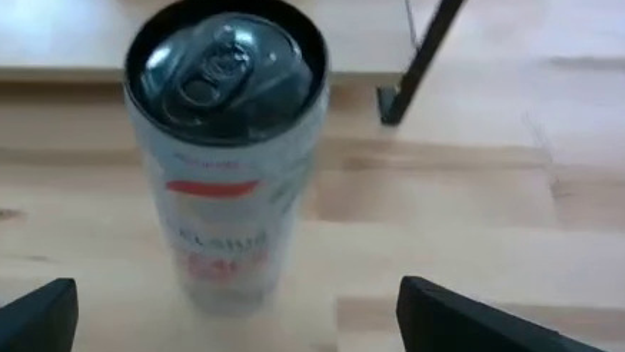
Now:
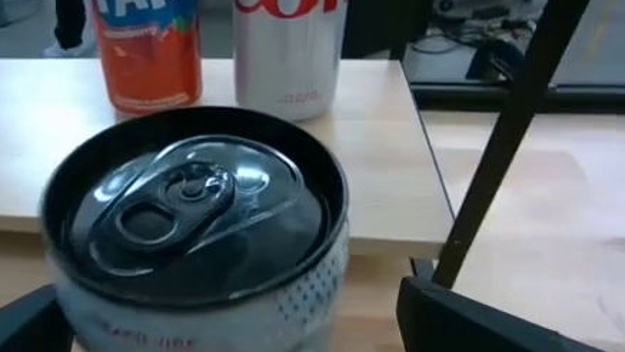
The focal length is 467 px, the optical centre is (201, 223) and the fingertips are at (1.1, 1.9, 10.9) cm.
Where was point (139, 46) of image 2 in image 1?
out of view
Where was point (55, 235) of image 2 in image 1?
[135, 96]
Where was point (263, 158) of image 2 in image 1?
[270, 34]
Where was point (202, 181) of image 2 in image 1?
[231, 56]
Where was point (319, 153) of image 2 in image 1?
[308, 27]
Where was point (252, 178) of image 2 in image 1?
[264, 51]
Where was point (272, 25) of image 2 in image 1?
out of view
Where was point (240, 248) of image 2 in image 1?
[260, 104]
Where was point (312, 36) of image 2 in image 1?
out of view
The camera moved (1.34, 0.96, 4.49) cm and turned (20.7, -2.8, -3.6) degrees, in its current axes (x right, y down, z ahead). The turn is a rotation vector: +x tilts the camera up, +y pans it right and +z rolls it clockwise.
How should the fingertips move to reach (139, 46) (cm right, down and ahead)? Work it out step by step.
Same point in image 1: out of view, so can't triangulate
Depth ≈ 27.0 cm
Right of the camera = (x − centre x) × depth ÷ focal length = (139 − 201) × 27.0 ÷ 467 = -3.6 cm
Down from the camera = (y − centre y) × depth ÷ focal length = (46 − 223) × 27.0 ÷ 467 = -10.2 cm
From the fingertips = (right, down, depth) − fingertips = (-3.6, -10.2, 27.0) − (1.1, 1.9, 10.9) = (-4.7, -12.1, 16.1) cm
Would closing now pinch that exact spot? no
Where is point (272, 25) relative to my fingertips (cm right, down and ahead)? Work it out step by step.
Same point in image 1: out of view, so can't triangulate
Depth ≈ 25.1 cm
Right of the camera = (x − centre x) × depth ÷ focal length = (272 − 201) × 25.1 ÷ 467 = 3.8 cm
Down from the camera = (y − centre y) × depth ÷ focal length = (25 − 223) × 25.1 ÷ 467 = -10.6 cm
From the fingertips = (right, down, depth) − fingertips = (3.8, -10.6, 25.1) − (1.1, 1.9, 10.9) = (2.7, -12.5, 14.2) cm
Would closing now pinch that exact spot? no
